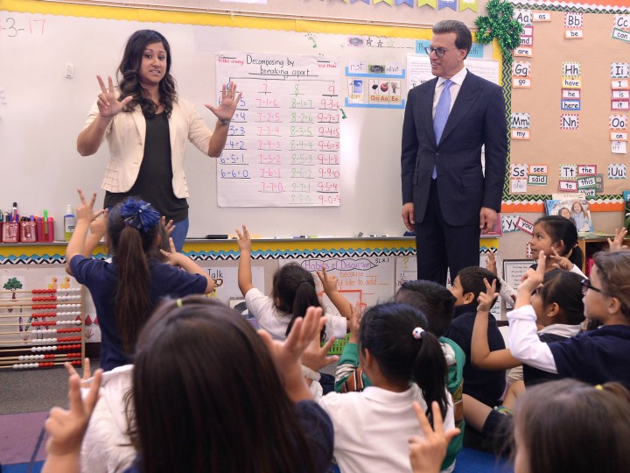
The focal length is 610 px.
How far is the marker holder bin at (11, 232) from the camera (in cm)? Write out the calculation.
Endpoints: (10, 221), (10, 242)
Actual size ≈ 11.3 cm
Size in pixels = 242 - 221 = 21 px
Depth = focal length * actual size / size in pixels = 610 * 11.3 / 21 = 328.2 cm
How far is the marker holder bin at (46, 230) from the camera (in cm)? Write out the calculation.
Endpoints: (43, 219), (43, 242)
Actual size ≈ 12.9 cm
Size in pixels = 242 - 219 = 23 px
Depth = focal length * actual size / size in pixels = 610 * 12.9 / 23 = 342.1 cm
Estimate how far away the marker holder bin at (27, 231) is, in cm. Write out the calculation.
Endpoints: (28, 220), (28, 242)
Actual size ≈ 12.0 cm
Size in pixels = 242 - 220 = 22 px
Depth = focal length * actual size / size in pixels = 610 * 12.0 / 22 = 332.7 cm
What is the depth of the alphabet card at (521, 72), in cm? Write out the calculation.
Endpoints: (521, 61), (521, 88)
Actual size ≈ 18.0 cm
Size in pixels = 88 - 61 = 27 px
Depth = focal length * actual size / size in pixels = 610 * 18.0 / 27 = 406.7 cm
